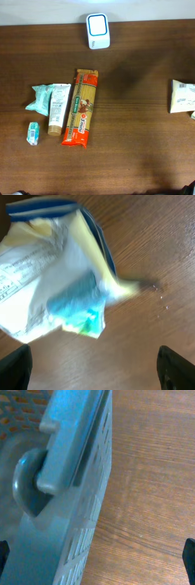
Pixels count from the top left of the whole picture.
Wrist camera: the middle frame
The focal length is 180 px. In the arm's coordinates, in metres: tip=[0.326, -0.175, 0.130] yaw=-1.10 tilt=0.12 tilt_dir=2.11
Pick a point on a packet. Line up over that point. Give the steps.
Packet: at (28, 272)
Where the gripper would land: (107, 269)
Offset right in the picture ≈ -0.070 m
Offset up in the picture ≈ 0.014 m
Picture right, in the arm's axes = (cos(yaw), sin(yaw)) = (cos(-1.10), sin(-1.10)) = (0.454, -0.891)
Picture up, in the arm's axes = (-sin(yaw), cos(yaw)) = (0.891, 0.454)
Move = offset right × picture right + offset up × picture up = -0.070 × (0.454, -0.891) + 0.014 × (0.891, 0.454) = (-0.019, 0.069) m
New position = tip + move = (0.326, -0.175) + (-0.019, 0.069) = (0.307, -0.106) m
Length of the move = √((-0.019)² + 0.069²) = 0.072 m
Lined up before moving (within 0.02 m)? 0.072 ≥ 0.02, so no
